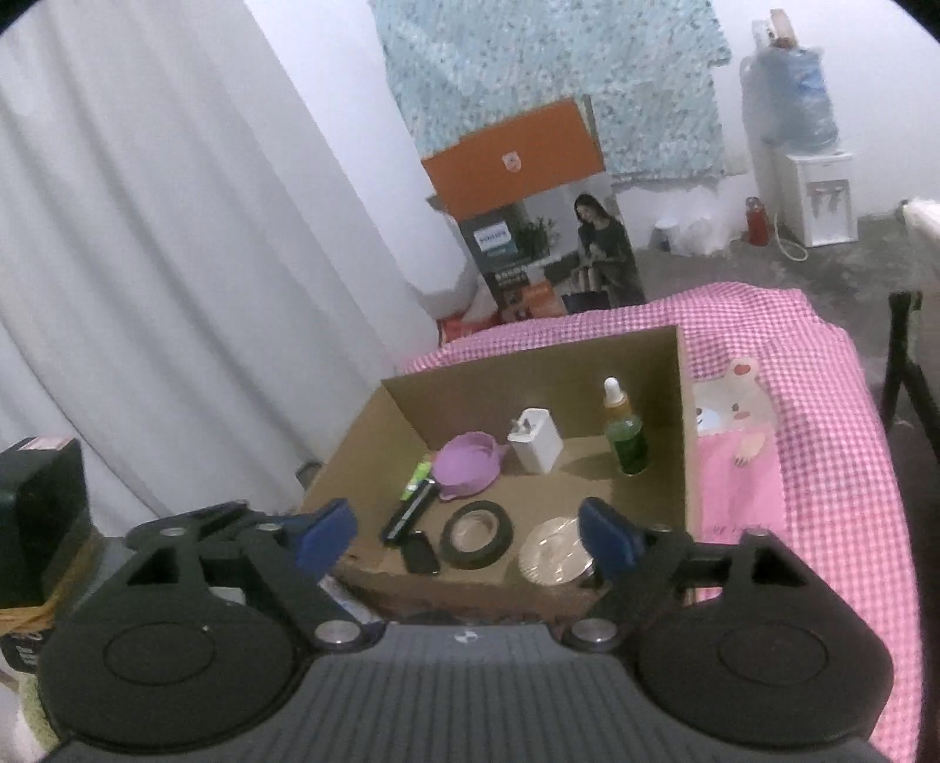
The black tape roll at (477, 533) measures 0.066 m across.
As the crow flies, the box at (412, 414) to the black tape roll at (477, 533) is 0.148 m.
